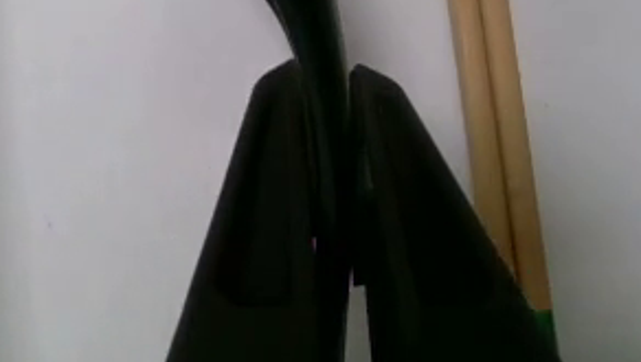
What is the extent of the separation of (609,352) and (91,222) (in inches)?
5.16

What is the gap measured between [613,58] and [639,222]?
0.134 feet

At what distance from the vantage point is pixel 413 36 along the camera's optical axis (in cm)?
18.2

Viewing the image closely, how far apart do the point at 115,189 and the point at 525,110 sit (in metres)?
0.106

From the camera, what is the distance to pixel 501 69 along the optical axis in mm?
180

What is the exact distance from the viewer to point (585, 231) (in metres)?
0.181

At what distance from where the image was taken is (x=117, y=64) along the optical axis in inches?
7.18

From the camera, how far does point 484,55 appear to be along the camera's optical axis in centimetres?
18.1

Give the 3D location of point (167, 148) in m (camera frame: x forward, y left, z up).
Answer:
(0.183, 0.040, 0.008)

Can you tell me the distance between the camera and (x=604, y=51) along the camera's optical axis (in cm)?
18.1

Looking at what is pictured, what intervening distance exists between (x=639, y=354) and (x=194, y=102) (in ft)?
0.409

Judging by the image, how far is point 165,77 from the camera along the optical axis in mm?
183

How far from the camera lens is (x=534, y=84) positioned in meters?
0.181

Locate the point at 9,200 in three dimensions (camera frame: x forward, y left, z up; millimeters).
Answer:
(182, 81, -5)

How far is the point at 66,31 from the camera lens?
0.182 m

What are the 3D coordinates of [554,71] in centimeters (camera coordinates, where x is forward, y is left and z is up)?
(18.1, -5.8, 2.8)
